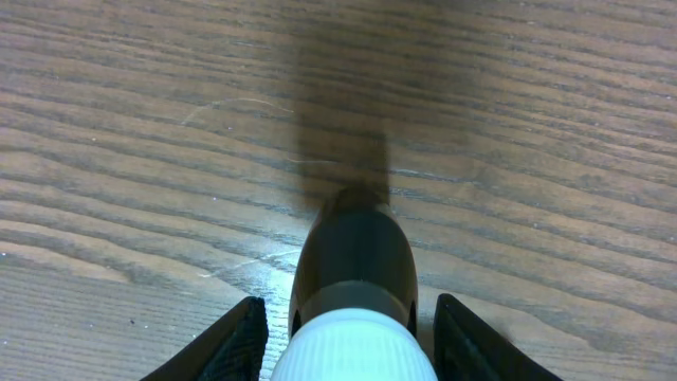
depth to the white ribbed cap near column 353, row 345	6 centimetres.
